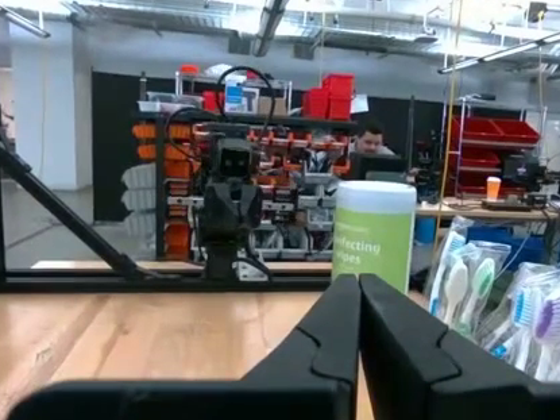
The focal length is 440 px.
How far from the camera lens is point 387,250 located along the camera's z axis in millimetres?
544

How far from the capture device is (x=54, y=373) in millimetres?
493

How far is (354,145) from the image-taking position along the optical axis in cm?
255.7

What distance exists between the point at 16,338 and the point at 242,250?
1.155ft

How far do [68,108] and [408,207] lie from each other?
524.1cm

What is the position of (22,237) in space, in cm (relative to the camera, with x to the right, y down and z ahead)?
(-224.5, 23.9, 396.2)

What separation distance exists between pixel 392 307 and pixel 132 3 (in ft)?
17.913

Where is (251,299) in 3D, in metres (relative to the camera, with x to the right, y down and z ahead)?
(-0.046, 0.150, 0.735)

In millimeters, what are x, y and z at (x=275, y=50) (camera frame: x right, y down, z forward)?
(-37, -1880, 5175)

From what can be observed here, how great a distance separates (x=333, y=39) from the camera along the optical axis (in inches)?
199.84

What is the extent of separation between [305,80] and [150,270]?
15.451ft

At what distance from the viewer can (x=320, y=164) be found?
240.3 cm

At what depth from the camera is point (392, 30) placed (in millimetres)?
4880

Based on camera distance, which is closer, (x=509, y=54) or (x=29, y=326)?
(x=29, y=326)

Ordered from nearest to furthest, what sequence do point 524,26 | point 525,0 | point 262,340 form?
1. point 262,340
2. point 525,0
3. point 524,26

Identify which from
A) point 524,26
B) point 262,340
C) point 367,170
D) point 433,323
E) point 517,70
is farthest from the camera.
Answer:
point 517,70

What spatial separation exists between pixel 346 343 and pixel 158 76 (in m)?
5.454

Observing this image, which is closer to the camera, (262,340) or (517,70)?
(262,340)

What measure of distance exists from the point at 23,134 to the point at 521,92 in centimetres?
583.7

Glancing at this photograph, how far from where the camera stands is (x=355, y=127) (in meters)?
2.395

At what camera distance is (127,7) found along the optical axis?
4801 mm

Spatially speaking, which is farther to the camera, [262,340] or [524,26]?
[524,26]

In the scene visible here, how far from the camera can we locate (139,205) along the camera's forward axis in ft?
9.332
